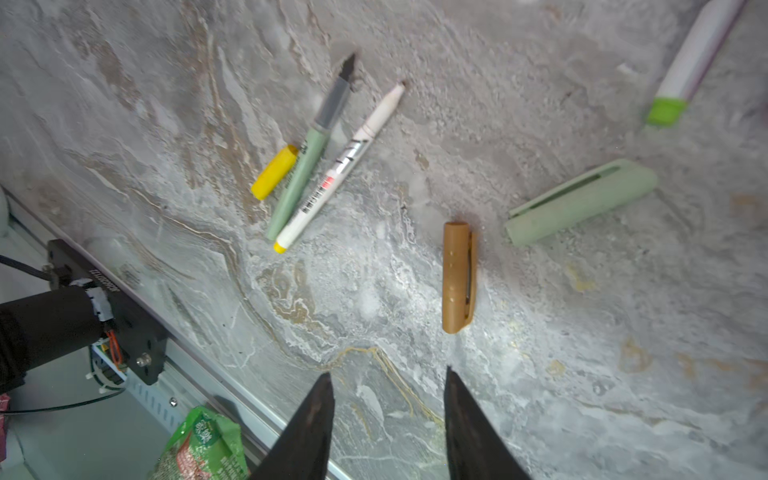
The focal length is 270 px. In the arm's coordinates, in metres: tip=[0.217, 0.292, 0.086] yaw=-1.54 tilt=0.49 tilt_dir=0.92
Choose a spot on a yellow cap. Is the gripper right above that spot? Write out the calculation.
Yellow cap: pixel (274, 171)
Going straight down, the gripper lands at: (430, 303)
Error right in the image ≈ -0.102 m
Error up in the image ≈ 0.075 m
Image right, in the arm's axes = (cos(yaw), sin(yaw)) = (cos(-1.54), sin(-1.54)) = (0.031, -1.000)
Image up, in the arm's axes = (-sin(yaw), cos(yaw)) = (1.000, 0.031)
Move = error right * image right + error up * image up = -0.102 * (0.031, -1.000) + 0.075 * (1.000, 0.031) = (0.072, 0.104) m
Goal = tip + move = (0.217, 0.292) + (0.072, 0.104) = (0.289, 0.396) m
Length of the move = sqrt(0.072^2 + 0.104^2) = 0.126 m
Lined up (within 0.02 m)? 0.126 >= 0.02, so no
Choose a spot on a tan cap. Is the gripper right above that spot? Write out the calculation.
Tan cap: pixel (457, 278)
Going straight down, the gripper lands at: (430, 303)
Error right in the image ≈ 0.017 m
Error up in the image ≈ 0.019 m
Image right, in the arm's axes = (cos(yaw), sin(yaw)) = (cos(-1.54), sin(-1.54)) = (0.031, -1.000)
Image up, in the arm's axes = (-sin(yaw), cos(yaw)) = (1.000, 0.031)
Move = error right * image right + error up * image up = 0.017 * (0.031, -1.000) + 0.019 * (1.000, 0.031) = (0.020, -0.016) m
Goal = tip + move = (0.217, 0.292) + (0.020, -0.016) = (0.237, 0.276) m
Length of the move = sqrt(0.020^2 + (-0.016)^2) = 0.026 m
Lined up (within 0.02 m)? 0.026 >= 0.02, so no
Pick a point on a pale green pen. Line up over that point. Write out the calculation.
Pale green pen: pixel (303, 174)
Going straight down, the gripper lands at: (430, 303)
Error right in the image ≈ -0.080 m
Error up in the image ≈ 0.072 m
Image right, in the arm's axes = (cos(yaw), sin(yaw)) = (cos(-1.54), sin(-1.54)) = (0.031, -1.000)
Image up, in the arm's axes = (-sin(yaw), cos(yaw)) = (1.000, 0.031)
Move = error right * image right + error up * image up = -0.080 * (0.031, -1.000) + 0.072 * (1.000, 0.031) = (0.070, 0.082) m
Goal = tip + move = (0.217, 0.292) + (0.070, 0.082) = (0.287, 0.374) m
Length of the move = sqrt(0.070^2 + 0.082^2) = 0.108 m
Lined up to begin with (within 0.02 m)? 0.108 >= 0.02, so no
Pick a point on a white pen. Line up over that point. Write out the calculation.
White pen: pixel (336, 170)
Going straight down, the gripper lands at: (430, 303)
Error right in the image ≈ -0.055 m
Error up in the image ≈ 0.074 m
Image right, in the arm's axes = (cos(yaw), sin(yaw)) = (cos(-1.54), sin(-1.54)) = (0.031, -1.000)
Image up, in the arm's axes = (-sin(yaw), cos(yaw)) = (1.000, 0.031)
Move = error right * image right + error up * image up = -0.055 * (0.031, -1.000) + 0.074 * (1.000, 0.031) = (0.072, 0.057) m
Goal = tip + move = (0.217, 0.292) + (0.072, 0.057) = (0.289, 0.349) m
Length of the move = sqrt(0.072^2 + 0.057^2) = 0.092 m
Lined up to begin with (within 0.02 m)? 0.092 >= 0.02, so no
